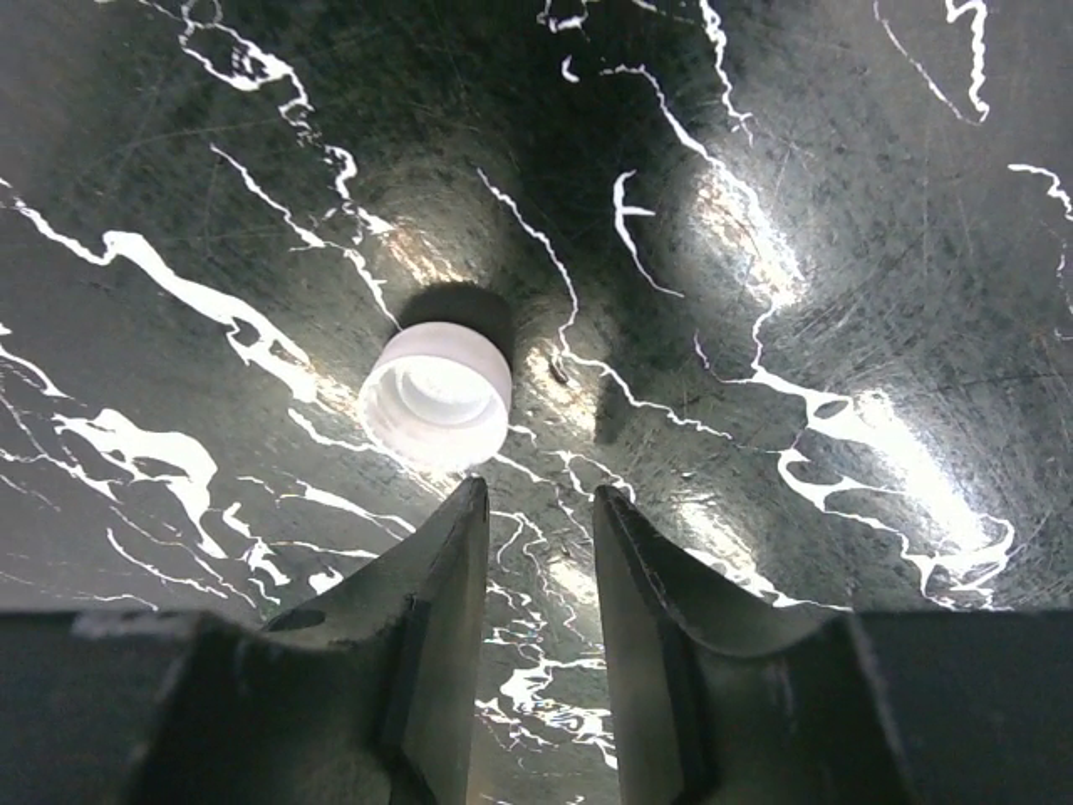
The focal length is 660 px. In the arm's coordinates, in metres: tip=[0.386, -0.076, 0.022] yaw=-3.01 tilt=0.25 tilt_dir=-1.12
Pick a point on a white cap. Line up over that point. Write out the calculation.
White cap: at (433, 398)
Going straight down, the gripper lands at: (540, 456)
Error right in the image ≈ -0.021 m
Error up in the image ≈ 0.022 m
Image right, in the arm's axes = (cos(yaw), sin(yaw)) = (cos(-3.01), sin(-3.01)) = (-0.991, -0.131)
Image up, in the arm's axes = (-sin(yaw), cos(yaw)) = (0.131, -0.991)
Move = error right × image right + error up × image up = -0.021 × (-0.991, -0.131) + 0.022 × (0.131, -0.991) = (0.024, -0.019) m
Goal = tip + move = (0.386, -0.076) + (0.024, -0.019) = (0.410, -0.095) m
Length of the move = √(0.024² + (-0.019)²) = 0.031 m
Lined up already (within 0.02 m)? 0.031 ≥ 0.02, so no
